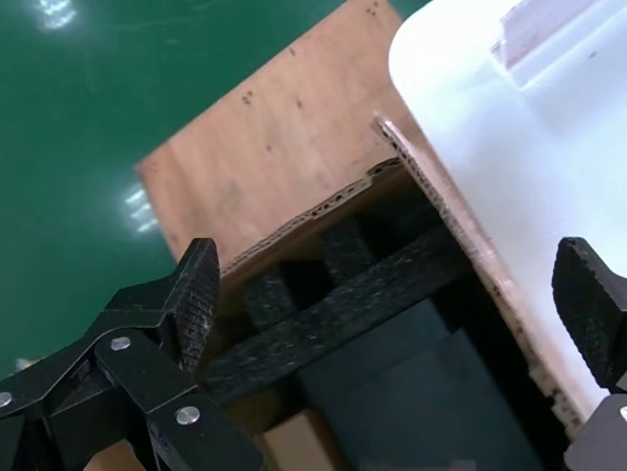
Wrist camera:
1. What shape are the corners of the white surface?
The visible corner of the white surface is rounded.
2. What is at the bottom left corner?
A black gripper finger
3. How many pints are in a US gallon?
There are 8 pints in a US gallon.
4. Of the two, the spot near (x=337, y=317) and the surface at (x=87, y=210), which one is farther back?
surface at (x=87, y=210)
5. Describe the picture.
A gripper's black fingers are seen above an open cardboard box with dark items inside, next to a white surface and over a shiny green floor.
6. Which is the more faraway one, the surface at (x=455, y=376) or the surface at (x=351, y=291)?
surface at (x=455, y=376)
